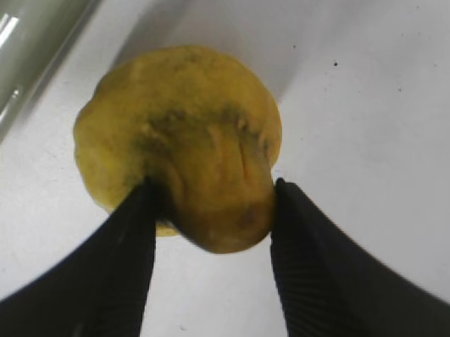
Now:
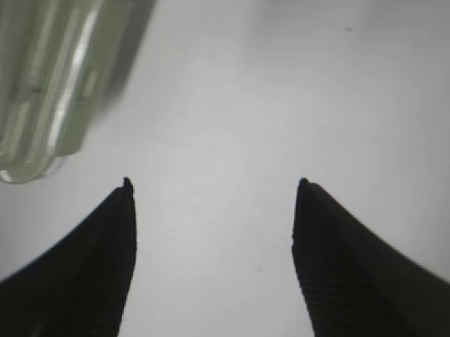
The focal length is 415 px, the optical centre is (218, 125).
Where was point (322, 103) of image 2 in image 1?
[292, 139]
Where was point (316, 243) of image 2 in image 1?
on the gripper
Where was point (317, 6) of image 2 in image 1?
[302, 30]
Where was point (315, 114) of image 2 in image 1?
[283, 151]
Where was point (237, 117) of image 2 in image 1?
hidden
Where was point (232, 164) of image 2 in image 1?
hidden
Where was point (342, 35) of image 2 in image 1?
[324, 66]
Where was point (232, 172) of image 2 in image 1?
hidden
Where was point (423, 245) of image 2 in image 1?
hidden
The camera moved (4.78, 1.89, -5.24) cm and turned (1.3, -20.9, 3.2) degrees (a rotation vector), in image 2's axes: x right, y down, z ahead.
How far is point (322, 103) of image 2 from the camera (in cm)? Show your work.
In image 1: (292, 139)
Lens distortion: small
Corrected for the turn = (292, 139) rotated by (-1.3, 20.9, -3.2) degrees = (469, 142)
Disparity in x = 469 - 322 = 147 px
Pixels from centre = 469 - 218 = 251 px
Depth = (focal length × move right - pixels from centre × move ahead) / disparity = (415 × 4.78 - 251 × (-5.24)) / 147 = (1983.7 - (-1315.24)) / 147 = 3298.94 / 147 = 22.4 cm
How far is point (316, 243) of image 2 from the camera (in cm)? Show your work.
In image 1: it moves with the camera, so can't triangulate
Estimated depth ≈ 9.9 cm
